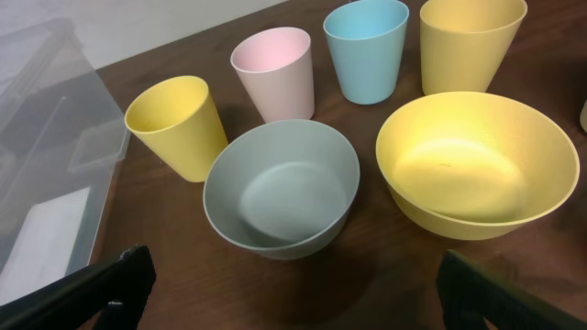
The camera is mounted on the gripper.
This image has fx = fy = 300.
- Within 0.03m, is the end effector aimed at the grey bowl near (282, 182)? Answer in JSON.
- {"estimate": false}
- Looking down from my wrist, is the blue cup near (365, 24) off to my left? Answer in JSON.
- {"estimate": false}
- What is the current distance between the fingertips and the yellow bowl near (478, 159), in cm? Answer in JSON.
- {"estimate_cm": 21.8}
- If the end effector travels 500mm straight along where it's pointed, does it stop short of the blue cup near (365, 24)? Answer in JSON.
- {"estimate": false}
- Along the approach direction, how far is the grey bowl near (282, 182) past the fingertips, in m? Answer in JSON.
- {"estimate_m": 0.171}
